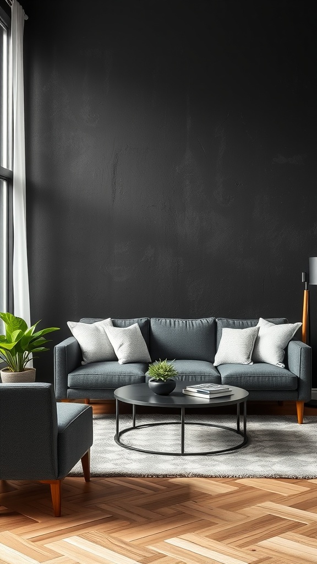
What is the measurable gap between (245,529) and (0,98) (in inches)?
182

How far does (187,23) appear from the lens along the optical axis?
19.5 feet

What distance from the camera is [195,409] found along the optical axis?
5.40 meters

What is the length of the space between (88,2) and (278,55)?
2.02m

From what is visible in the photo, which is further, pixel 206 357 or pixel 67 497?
pixel 206 357

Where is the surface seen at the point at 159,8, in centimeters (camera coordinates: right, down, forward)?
(1, -281, 596)

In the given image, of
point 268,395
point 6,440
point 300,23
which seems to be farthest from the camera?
point 300,23

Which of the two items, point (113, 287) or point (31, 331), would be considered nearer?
point (31, 331)

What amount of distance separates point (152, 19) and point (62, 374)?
372 centimetres

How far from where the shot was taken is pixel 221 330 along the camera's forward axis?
5.57m

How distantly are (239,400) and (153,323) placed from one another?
1.80m

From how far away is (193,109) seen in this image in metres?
5.97

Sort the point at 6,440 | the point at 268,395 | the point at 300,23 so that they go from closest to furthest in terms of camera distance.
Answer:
the point at 6,440 → the point at 268,395 → the point at 300,23

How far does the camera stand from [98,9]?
236 inches

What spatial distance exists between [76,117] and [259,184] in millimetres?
2016

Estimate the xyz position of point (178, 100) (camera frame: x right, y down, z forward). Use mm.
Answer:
(201, -1868, 5977)

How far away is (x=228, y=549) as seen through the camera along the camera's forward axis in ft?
8.44

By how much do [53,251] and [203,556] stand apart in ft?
13.2

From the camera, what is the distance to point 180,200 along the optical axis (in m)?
5.98

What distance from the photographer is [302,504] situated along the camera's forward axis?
3115 millimetres

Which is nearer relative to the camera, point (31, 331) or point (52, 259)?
point (31, 331)

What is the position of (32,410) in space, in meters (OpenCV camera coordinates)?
(-0.63, 0.64, 2.91)

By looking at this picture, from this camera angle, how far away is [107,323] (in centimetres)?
548
